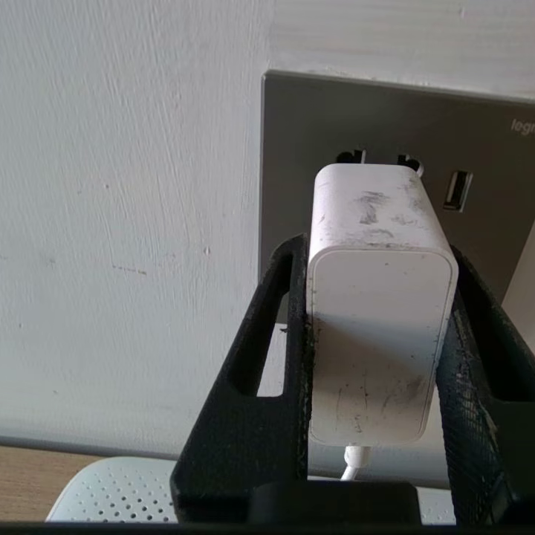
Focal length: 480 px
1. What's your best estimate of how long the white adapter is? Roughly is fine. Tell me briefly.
7 cm, roughly.
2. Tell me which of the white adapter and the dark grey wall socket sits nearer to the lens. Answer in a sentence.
The white adapter is closest.
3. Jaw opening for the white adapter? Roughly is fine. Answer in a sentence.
That'd be about 3 cm.
